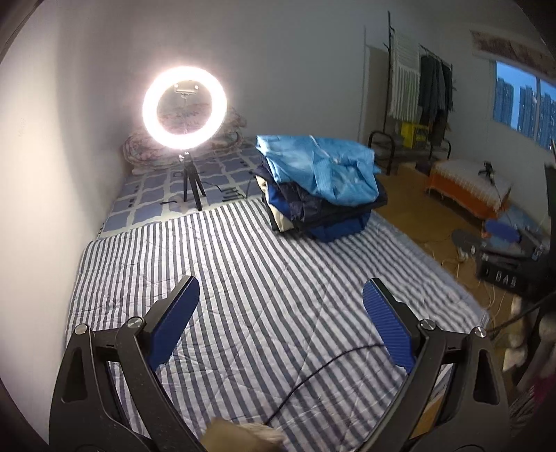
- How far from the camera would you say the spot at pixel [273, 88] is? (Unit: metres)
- 1.511 m
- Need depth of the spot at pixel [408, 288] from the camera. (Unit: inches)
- 16.0 in
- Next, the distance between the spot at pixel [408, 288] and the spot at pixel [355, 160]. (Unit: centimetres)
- 35.1 cm
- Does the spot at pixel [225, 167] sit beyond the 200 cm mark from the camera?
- No
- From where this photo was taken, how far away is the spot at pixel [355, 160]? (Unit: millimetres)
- 530 mm
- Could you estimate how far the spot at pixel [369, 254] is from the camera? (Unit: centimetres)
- 49.8 cm
